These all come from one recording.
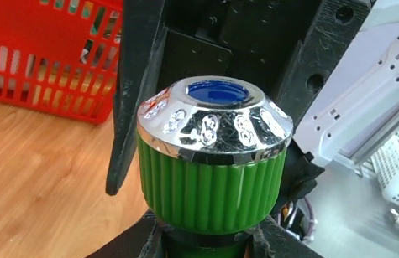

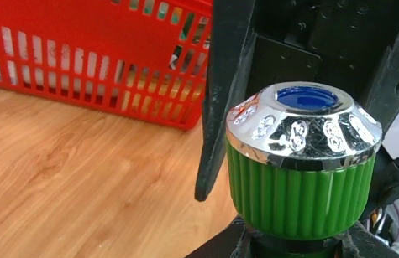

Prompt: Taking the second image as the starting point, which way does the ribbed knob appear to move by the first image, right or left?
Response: left

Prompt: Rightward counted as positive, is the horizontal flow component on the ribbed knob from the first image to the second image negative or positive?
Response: positive

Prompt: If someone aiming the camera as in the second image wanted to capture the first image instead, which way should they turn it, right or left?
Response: right

